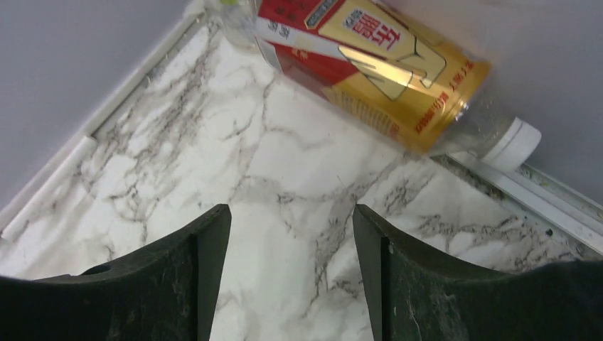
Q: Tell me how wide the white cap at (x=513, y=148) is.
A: 1.6 centimetres
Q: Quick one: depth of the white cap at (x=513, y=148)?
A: 16.5 centimetres
